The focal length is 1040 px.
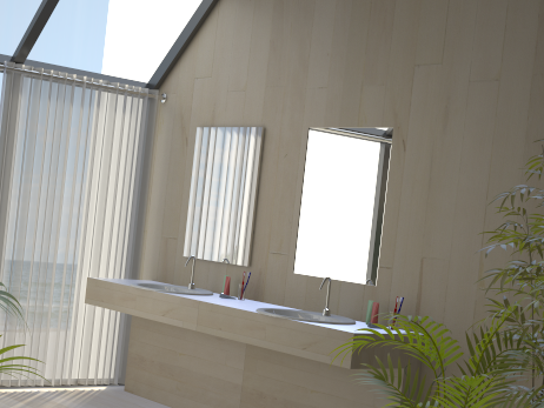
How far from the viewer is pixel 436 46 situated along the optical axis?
557cm

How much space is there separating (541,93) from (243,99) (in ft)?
7.10

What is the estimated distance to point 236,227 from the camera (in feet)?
21.6

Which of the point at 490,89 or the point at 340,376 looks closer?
the point at 490,89

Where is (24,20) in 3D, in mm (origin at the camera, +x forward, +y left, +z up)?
(16747, 4033, 2993)

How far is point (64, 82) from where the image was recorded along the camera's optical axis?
6.74m

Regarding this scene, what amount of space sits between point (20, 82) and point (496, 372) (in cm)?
384

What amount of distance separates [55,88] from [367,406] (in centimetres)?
289

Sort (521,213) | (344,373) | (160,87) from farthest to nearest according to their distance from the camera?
(160,87)
(344,373)
(521,213)

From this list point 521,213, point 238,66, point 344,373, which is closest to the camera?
point 521,213

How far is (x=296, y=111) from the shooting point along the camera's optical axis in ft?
20.7

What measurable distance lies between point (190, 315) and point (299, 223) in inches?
33.3

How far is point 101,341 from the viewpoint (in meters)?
7.09

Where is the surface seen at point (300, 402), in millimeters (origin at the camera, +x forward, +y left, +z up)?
(5865, -159, -1117)

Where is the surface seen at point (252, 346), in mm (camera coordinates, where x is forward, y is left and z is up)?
(6199, 118, -848)

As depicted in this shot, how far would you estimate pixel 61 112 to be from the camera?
6.73m

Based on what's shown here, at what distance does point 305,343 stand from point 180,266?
187 cm

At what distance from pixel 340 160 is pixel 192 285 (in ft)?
4.39

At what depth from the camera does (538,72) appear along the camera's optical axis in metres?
5.10

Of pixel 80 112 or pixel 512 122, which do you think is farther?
pixel 80 112

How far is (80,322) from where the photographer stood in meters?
6.94

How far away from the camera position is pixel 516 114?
5171 millimetres
